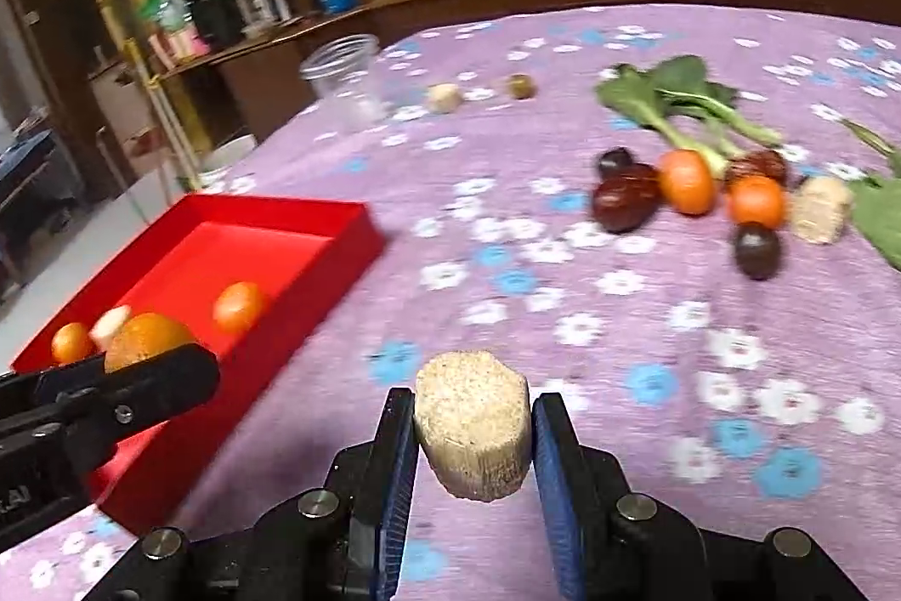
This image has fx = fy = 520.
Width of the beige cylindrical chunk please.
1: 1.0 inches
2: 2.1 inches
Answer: 1
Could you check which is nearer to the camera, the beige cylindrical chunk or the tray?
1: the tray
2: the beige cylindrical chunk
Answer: 2
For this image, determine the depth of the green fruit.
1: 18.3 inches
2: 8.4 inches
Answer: 1
